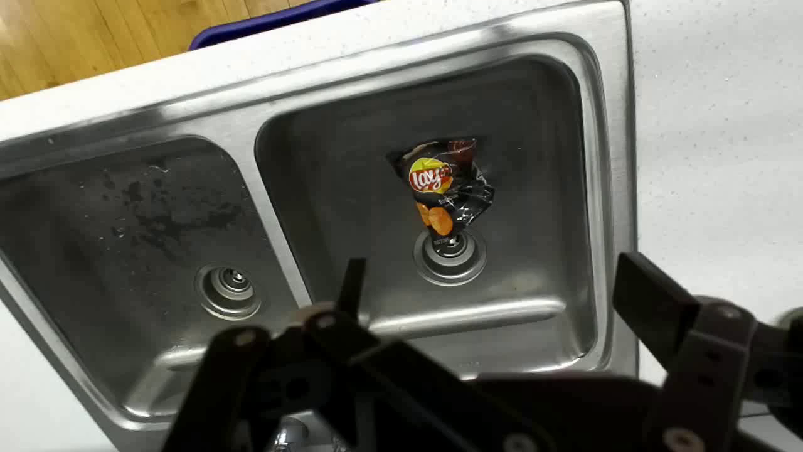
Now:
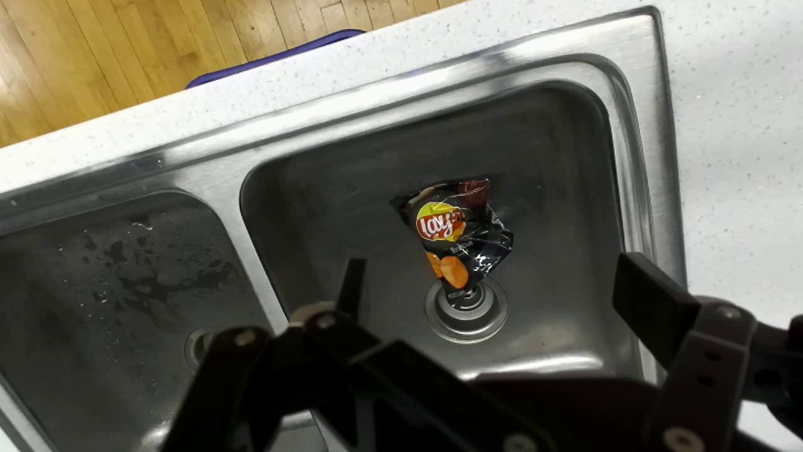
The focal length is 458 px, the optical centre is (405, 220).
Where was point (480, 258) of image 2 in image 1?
[464, 210]
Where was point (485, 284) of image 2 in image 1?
[467, 233]
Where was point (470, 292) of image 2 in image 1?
[454, 241]
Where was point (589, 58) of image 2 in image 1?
[566, 36]
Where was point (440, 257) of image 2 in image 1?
[429, 208]
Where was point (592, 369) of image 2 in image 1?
[557, 311]
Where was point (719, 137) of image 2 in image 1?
[672, 111]
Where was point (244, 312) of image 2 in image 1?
[251, 252]
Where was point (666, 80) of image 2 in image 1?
[630, 60]
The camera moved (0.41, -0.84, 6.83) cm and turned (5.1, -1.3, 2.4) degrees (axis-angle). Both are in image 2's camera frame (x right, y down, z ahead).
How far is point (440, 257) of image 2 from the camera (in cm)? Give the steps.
Match in image 1: (429, 208)
Lens distortion: small
With the camera's turn undone = (429, 208) rotated by (-5.1, 1.3, -2.4) degrees = (440, 248)
Disparity in y = 248 − 257 = -9 px, too small to triangulate
Depth ≈ 56.2 cm
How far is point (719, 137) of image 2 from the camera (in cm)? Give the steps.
Match in image 1: (672, 111)
Lens distortion: small
With the camera's turn undone = (672, 111) rotated by (-5.1, 1.3, -2.4) degrees = (677, 141)
Disparity in x = 677 − 719 = -42 px
Pixels from centre = 677 − 405 = 272 px
Depth = (focal length × move right − pixels from centre × move ahead) ÷ disparity = (458 × 0.41 − 272 × 6.83) ÷ (-42) = (187.78 − 1857.76) ÷ (-42) = -1669.98 ÷ (-42) = 39.8 cm
